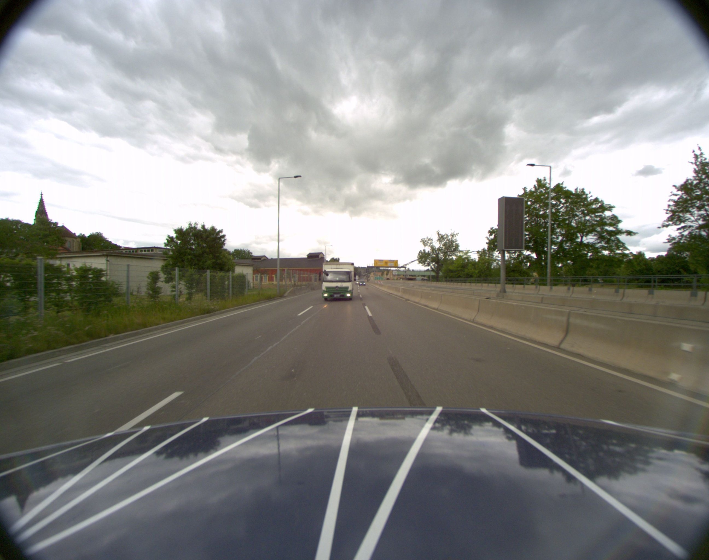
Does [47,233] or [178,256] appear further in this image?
[178,256]

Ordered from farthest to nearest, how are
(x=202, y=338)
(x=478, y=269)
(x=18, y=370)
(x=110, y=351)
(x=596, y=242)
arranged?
(x=478, y=269) → (x=596, y=242) → (x=202, y=338) → (x=110, y=351) → (x=18, y=370)

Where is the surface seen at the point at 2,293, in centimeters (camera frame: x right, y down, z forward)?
(-948, 30, 667)

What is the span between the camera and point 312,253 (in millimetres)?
77096

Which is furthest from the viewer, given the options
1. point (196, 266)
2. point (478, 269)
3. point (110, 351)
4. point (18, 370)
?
point (478, 269)

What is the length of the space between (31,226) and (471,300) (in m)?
27.8

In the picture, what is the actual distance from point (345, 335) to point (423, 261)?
233ft

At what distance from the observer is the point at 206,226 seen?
1070 inches

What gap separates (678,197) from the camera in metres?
15.9

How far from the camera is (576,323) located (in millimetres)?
4914

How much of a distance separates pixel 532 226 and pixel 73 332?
36122 millimetres

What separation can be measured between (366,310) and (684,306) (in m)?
15.8

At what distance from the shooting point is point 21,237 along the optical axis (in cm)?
1479

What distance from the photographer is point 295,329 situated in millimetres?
8760

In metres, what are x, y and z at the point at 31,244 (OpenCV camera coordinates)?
(-21.06, -2.49, 16.17)

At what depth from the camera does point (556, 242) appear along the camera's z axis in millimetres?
26351

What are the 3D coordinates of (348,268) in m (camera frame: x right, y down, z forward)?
(-0.61, -1.16, 20.30)

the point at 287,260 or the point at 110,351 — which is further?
the point at 287,260

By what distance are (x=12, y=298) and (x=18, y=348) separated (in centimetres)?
344

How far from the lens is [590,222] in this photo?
26.5m

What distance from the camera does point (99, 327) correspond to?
7073mm

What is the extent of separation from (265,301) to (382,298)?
364 inches

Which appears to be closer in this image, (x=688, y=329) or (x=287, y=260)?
(x=688, y=329)
